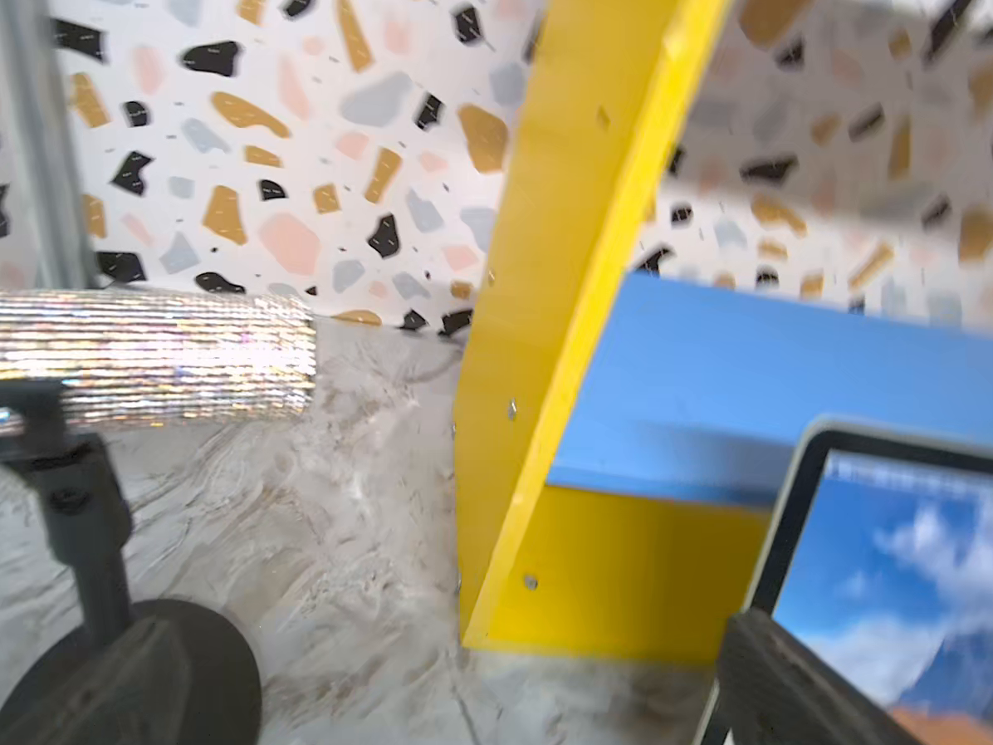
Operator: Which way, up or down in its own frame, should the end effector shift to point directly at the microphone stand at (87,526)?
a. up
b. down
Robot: b
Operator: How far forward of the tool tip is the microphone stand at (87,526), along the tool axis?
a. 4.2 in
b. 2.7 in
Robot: b
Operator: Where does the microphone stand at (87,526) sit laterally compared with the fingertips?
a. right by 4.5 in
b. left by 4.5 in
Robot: b
